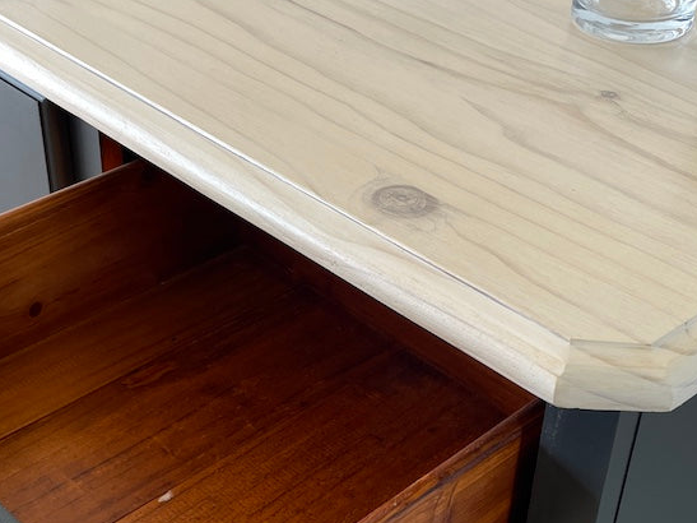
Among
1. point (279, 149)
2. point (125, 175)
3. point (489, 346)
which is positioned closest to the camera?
point (489, 346)

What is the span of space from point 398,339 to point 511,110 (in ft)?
0.63

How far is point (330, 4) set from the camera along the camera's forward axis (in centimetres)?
79

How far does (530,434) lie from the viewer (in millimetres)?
604

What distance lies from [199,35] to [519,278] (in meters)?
0.30

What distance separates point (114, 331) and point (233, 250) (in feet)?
0.39

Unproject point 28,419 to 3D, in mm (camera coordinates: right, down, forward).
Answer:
(-193, 95, 733)

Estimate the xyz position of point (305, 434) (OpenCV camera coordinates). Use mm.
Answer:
(-26, 104, 736)

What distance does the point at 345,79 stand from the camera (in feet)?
2.28

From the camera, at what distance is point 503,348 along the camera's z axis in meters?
0.50

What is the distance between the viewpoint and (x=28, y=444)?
718mm

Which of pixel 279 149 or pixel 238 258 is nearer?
pixel 279 149

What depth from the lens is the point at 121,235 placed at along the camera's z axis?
0.81 metres

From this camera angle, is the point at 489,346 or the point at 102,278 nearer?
the point at 489,346

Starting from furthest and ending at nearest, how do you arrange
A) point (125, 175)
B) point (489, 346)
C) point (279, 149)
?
point (125, 175) > point (279, 149) > point (489, 346)

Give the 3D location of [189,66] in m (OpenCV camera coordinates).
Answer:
(-0.09, -0.11, 0.70)

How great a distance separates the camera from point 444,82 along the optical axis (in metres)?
0.70

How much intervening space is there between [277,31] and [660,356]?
0.35 m

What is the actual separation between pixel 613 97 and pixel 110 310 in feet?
1.17

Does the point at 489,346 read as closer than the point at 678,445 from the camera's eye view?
Yes

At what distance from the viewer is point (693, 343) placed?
50 cm

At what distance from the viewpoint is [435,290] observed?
1.72ft

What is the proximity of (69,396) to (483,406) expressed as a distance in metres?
0.26
